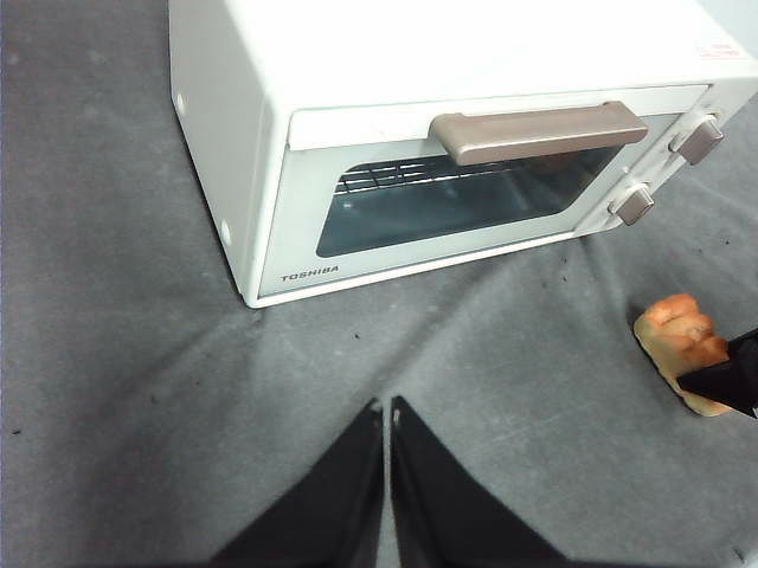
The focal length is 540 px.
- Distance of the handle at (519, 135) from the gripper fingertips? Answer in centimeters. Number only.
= 18.7
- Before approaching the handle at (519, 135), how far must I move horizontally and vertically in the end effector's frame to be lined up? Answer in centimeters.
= right: 6.7 / up: 4.7
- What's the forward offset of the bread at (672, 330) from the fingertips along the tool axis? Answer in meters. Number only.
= 0.304
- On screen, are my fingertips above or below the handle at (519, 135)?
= below
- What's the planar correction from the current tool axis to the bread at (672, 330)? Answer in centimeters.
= right: 24.3 / down: 12.7
